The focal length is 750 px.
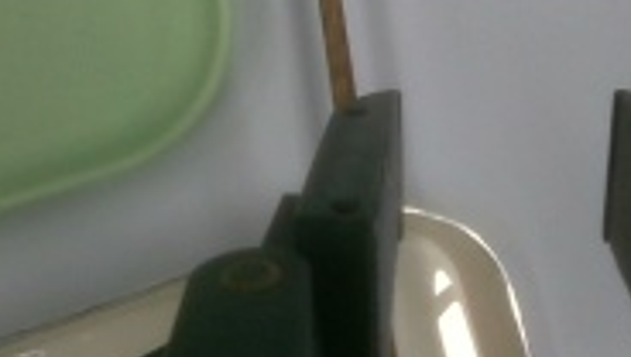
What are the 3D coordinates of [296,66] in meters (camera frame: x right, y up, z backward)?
(-0.004, 0.027, -0.178)

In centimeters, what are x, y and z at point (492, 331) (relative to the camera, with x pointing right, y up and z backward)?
(4.7, -4.0, -19.5)

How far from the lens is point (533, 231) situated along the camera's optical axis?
0.635 feet

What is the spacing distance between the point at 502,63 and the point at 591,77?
26 mm

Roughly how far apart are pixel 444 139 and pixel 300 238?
0.115 m

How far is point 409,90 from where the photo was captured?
0.182m

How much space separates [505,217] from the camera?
192 mm

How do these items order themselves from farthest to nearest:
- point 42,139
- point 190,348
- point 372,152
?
point 42,139, point 372,152, point 190,348

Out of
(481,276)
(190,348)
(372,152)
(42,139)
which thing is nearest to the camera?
(190,348)

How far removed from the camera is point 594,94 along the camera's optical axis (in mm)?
189

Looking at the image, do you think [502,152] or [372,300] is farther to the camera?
[502,152]

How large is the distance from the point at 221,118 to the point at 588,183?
0.097m

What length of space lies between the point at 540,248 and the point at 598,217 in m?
0.019

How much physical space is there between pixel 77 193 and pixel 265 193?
0.135 ft

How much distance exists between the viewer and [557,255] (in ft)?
0.642

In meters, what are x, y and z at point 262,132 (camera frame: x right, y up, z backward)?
(-0.012, 0.011, -0.180)

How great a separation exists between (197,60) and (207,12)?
1.1cm

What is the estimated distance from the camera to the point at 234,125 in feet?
0.588

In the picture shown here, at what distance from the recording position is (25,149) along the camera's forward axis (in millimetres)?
171

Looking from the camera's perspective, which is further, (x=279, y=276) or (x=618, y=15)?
(x=618, y=15)

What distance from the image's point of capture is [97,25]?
16.9 cm

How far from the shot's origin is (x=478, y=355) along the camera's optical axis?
19.5 centimetres

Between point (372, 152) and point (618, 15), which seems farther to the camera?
point (618, 15)
